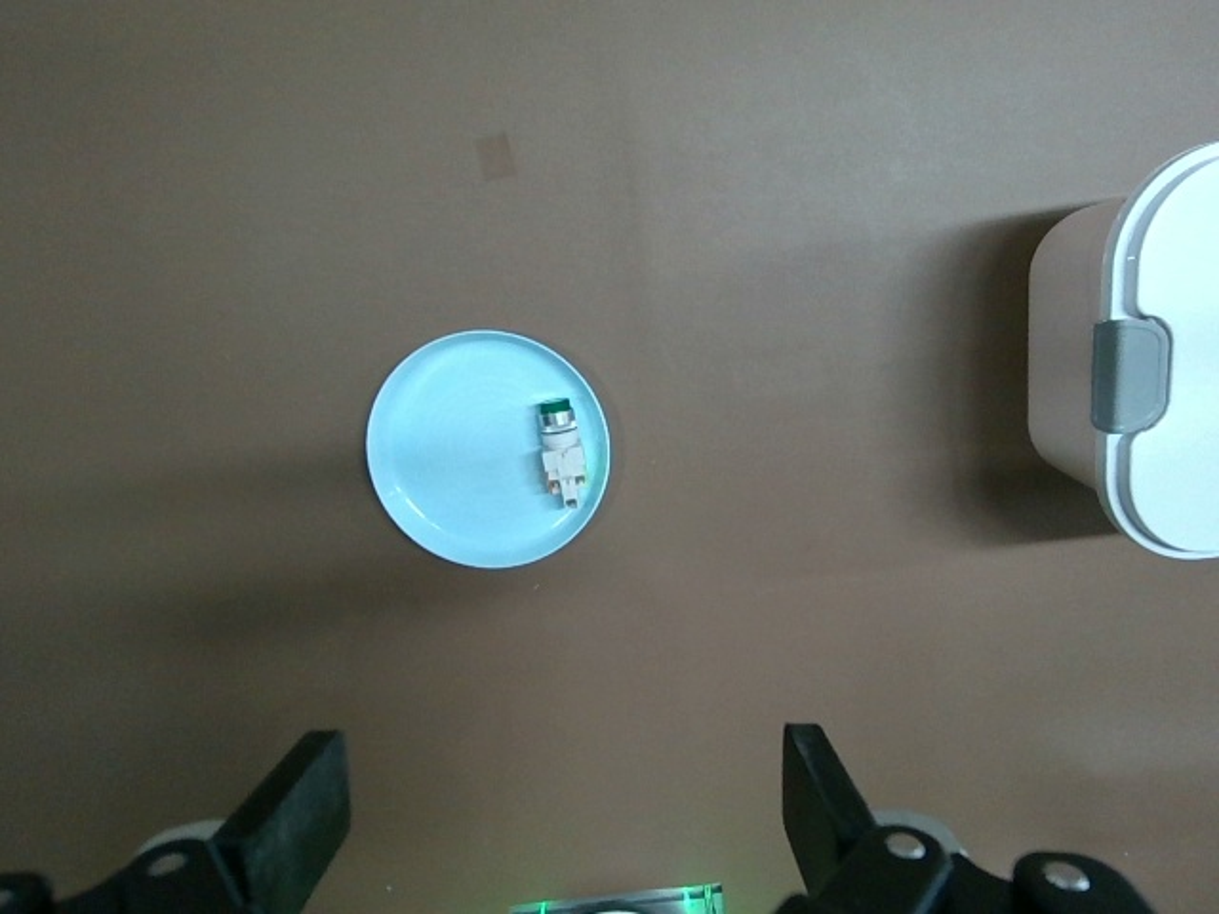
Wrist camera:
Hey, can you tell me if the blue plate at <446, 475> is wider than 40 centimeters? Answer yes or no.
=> No.
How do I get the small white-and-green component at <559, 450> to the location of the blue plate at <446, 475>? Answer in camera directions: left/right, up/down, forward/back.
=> Left by 9.0 centimeters, down by 1.9 centimeters and forward by 3.5 centimeters.
